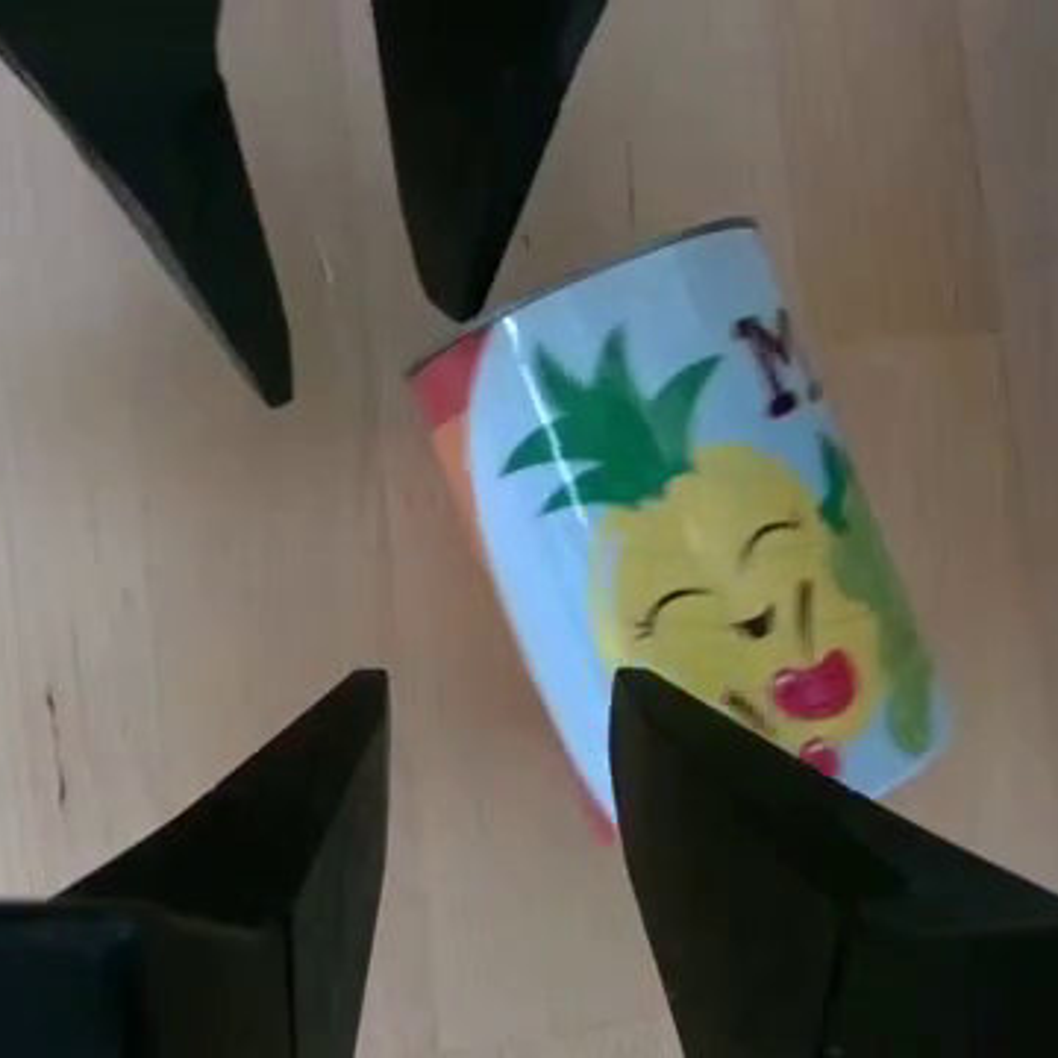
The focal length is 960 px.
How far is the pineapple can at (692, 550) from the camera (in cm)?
14.7
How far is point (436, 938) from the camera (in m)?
0.186
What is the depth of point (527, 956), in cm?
18.8
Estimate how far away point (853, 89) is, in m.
0.214
